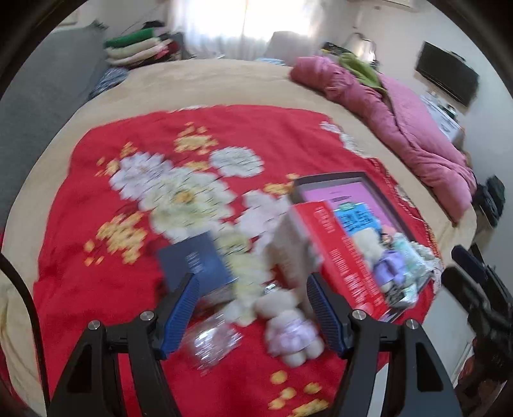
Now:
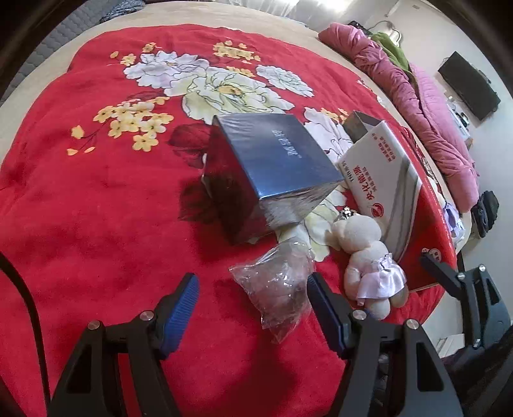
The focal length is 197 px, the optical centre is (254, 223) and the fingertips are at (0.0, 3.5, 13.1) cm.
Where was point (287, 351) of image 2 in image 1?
[229, 381]
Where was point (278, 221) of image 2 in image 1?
[214, 301]
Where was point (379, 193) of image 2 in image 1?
[294, 269]
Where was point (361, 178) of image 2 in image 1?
[283, 256]
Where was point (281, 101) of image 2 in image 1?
[226, 193]
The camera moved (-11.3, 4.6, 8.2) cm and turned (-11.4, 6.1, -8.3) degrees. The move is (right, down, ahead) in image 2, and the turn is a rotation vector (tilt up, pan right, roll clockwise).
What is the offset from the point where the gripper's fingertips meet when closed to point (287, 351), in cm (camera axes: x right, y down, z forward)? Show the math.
Match in image 1: (229, 381)
Lens distortion: too large to triangulate
Depth by eye ≈ 12.0 cm
Right of the camera ≈ 2.3 cm
Down from the camera ≈ 9.2 cm
From the fingertips = (right, down, depth) − fingertips = (2.3, 9.2, 12.0) − (0.0, 3.5, 13.1) = (2.3, 5.7, -1.1) cm
Between the fingers? no
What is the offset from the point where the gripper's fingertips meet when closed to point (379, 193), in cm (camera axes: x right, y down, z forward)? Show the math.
Match in image 1: (294, 269)
Lens distortion: too large to triangulate
Depth by eye ≈ 17.7 cm
Right of the camera ≈ 13.2 cm
Down from the camera ≈ -3.2 cm
From the fingertips = (right, down, depth) − fingertips = (13.2, -3.2, 17.7) − (0.0, 3.5, 13.1) = (13.2, -6.7, 4.6) cm
Between the fingers? no
